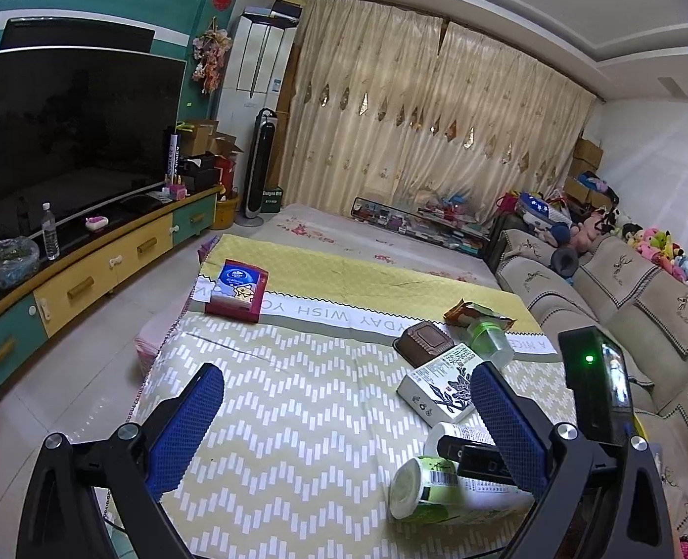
Can you see whether the surface at 123,269 or the surface at 363,144 is farther from the camera? -> the surface at 363,144
Is the surface at 512,256 or is the surface at 365,444 the farther one from the camera? -> the surface at 512,256
I'd like to know the distance between the surface at 363,144 and the surface at 241,244. -> 259 cm
In this image, which is closer: the surface at 241,244 or the surface at 107,197? -> the surface at 241,244
What is the depth value of the surface at 574,323? -> 122 cm
